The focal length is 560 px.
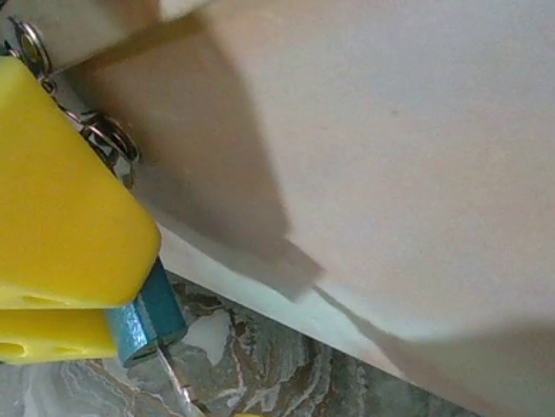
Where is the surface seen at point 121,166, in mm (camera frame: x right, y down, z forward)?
(-28, -8, 100)

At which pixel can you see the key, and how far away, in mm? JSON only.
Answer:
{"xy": [150, 329], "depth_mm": 86}

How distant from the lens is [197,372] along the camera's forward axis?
0.591 feet

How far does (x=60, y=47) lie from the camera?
8.9cm

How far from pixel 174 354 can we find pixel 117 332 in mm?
104

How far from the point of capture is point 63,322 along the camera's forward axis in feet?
0.322

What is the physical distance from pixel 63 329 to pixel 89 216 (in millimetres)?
31

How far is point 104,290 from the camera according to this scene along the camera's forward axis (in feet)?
0.265

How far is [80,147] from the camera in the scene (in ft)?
0.258

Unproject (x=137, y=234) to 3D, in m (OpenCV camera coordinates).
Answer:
(-0.022, 0.004, 0.085)

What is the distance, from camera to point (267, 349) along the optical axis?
174 millimetres

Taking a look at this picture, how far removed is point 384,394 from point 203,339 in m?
0.067

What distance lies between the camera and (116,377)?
0.636ft

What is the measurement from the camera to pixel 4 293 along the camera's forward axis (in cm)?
7.2

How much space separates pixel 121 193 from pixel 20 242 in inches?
0.69
